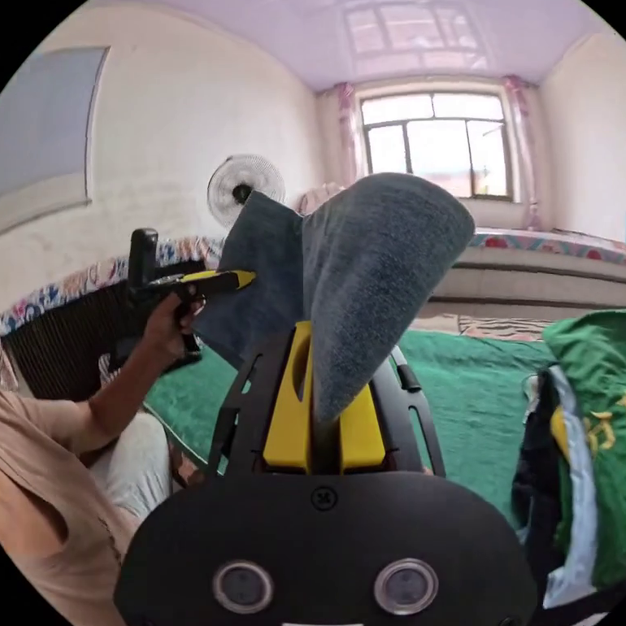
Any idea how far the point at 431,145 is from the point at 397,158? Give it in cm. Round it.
74 cm

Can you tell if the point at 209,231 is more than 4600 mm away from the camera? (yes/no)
no

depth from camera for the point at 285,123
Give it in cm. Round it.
308 cm

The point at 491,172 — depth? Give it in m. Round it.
3.08 m

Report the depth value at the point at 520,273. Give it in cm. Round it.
150 cm

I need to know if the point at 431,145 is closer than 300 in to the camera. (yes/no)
yes

